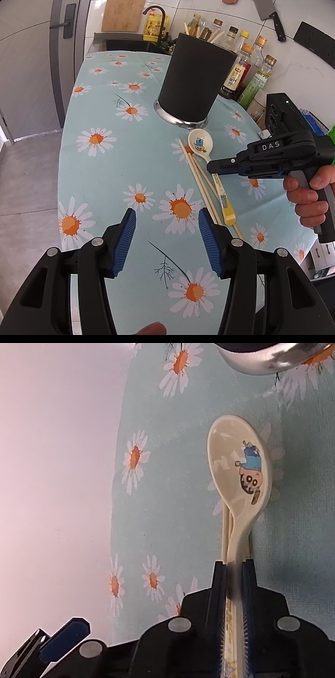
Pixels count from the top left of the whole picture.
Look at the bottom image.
- So how far away from us is the spoon at pixel (239, 470) in this picture, in cm?
- 12.7 centimeters
- From the camera's point of view, is the spot at pixel (268, 657) more than 4 centimeters away? Write 1 for yes and 0 for no.
- 1
- Which is closer to the camera if you compare the spot at pixel (165, 371) and the spot at pixel (322, 457)?
- the spot at pixel (322, 457)
